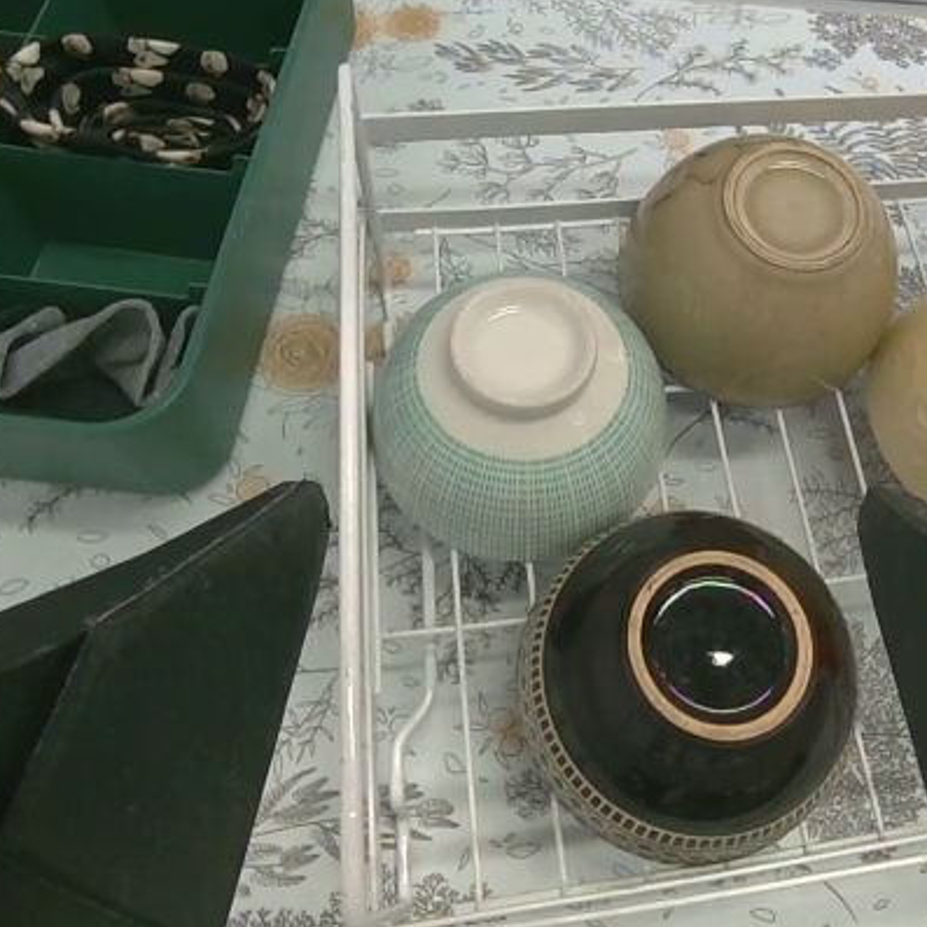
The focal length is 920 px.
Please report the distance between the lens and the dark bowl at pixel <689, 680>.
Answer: 25.1 centimeters
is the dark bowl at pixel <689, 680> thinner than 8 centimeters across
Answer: No
